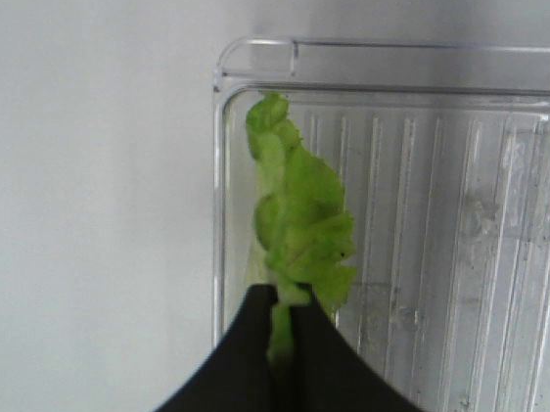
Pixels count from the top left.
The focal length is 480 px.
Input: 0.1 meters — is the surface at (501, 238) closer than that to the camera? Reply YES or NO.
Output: NO
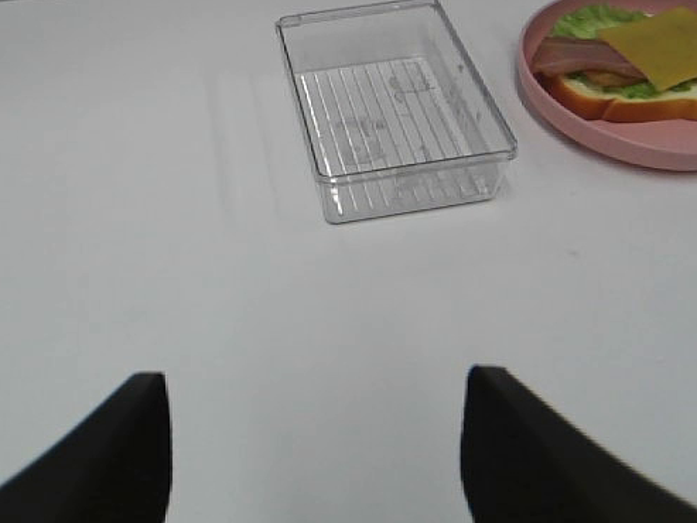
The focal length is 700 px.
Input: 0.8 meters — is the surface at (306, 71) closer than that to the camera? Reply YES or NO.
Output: YES
